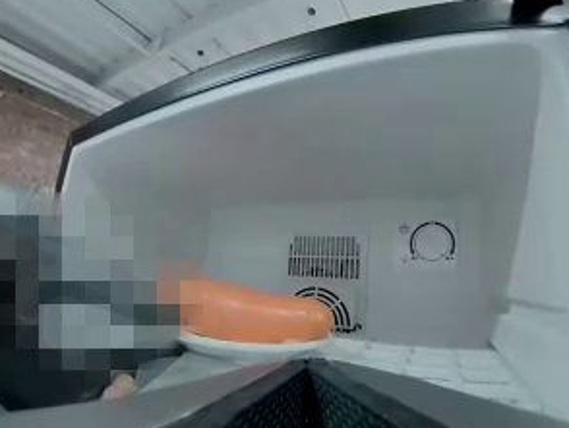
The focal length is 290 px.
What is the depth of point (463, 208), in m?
0.276
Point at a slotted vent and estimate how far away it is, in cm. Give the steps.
Location: (318, 256)
Opposite edges: (289, 255), (358, 258)
Size in pixels = sqrt((358 - 289)^2 + (258 - 255)^2) = 69 px
Physical size: about 8.3 cm
Distance from the camera = focal length * physical size / size in pixels = 290 * 8.3 / 69 = 34.9 cm
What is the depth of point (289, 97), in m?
0.154
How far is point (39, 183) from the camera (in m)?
2.003
